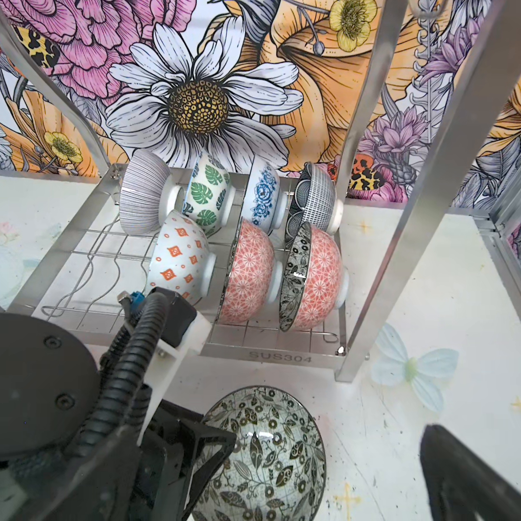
Q1. Suppose a robot must pull the dish rack at <105, 266>, not push it, so it ends up further off-centre in the image. Which side of the dish rack at <105, 266> should the gripper hold, right or left?
(A) right
(B) left
A1. (B)

Q2. Cropping away the half of the image without the part of the dish rack at <105, 266>, which half would be kept, right or left?
(A) right
(B) left
A2. (B)

